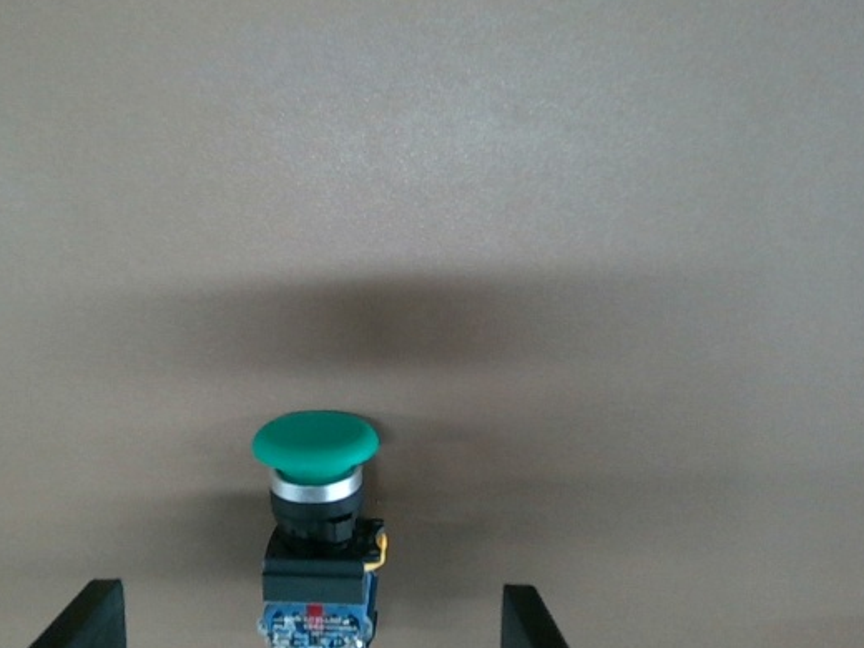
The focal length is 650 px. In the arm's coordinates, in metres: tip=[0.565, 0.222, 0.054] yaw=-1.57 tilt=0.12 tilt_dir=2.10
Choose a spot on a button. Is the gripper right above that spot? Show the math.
Button: at (316, 539)
Where the gripper would land: (335, 544)
Offset right in the image ≈ -0.007 m
Offset up in the image ≈ 0.001 m
Image right, in the arm's axes = (cos(yaw), sin(yaw)) = (cos(-1.57), sin(-1.57)) = (0.001, -1.000)
Image up, in the arm's axes = (-sin(yaw), cos(yaw)) = (1.000, 0.001)
Move = offset right × image right + offset up × image up = -0.007 × (0.001, -1.000) + 0.001 × (1.000, 0.001) = (0.001, 0.007) m
New position = tip + move = (0.565, 0.222) + (0.001, 0.007) = (0.566, 0.229) m
Distance to move = √(0.001² + 0.007²) = 0.007 m
Lined up (within 0.02 m)? 0.007 < 0.02, so yes
